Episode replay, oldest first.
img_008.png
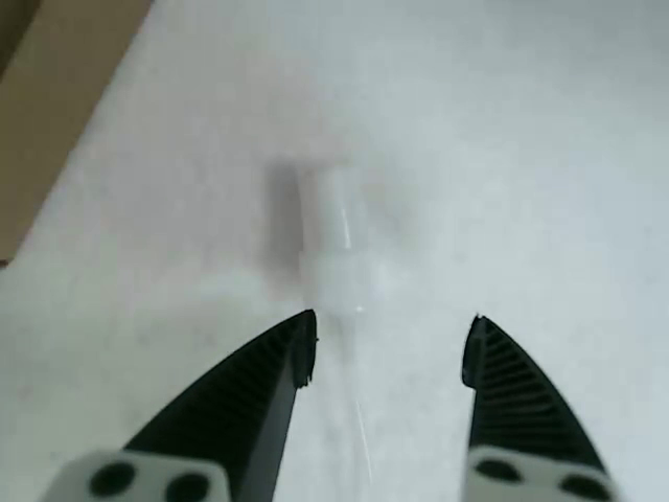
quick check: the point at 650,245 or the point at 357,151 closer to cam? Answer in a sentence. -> The point at 357,151 is closest.
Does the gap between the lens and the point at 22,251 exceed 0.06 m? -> yes
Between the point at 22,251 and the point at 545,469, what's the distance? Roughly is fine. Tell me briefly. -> Estimated: 0.15 m.
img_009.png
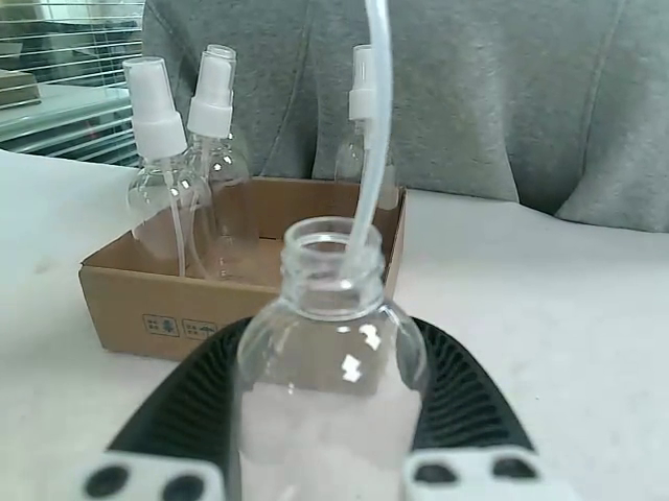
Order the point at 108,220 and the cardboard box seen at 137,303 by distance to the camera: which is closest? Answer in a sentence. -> It's the cardboard box seen at 137,303.
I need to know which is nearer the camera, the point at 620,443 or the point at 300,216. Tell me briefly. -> The point at 620,443, it seems.
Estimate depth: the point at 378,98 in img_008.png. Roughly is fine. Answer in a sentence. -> It's about 0.16 m away.
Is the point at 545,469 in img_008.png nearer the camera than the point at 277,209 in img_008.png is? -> yes
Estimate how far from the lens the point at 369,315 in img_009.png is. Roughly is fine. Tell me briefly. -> Estimated at 0.11 m.
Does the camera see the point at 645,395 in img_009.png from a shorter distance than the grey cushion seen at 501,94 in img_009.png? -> yes
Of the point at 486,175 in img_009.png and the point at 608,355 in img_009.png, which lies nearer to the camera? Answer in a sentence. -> The point at 608,355 in img_009.png is closest.
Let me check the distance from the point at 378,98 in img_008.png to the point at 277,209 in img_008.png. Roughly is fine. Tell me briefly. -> Roughly 0.05 m.
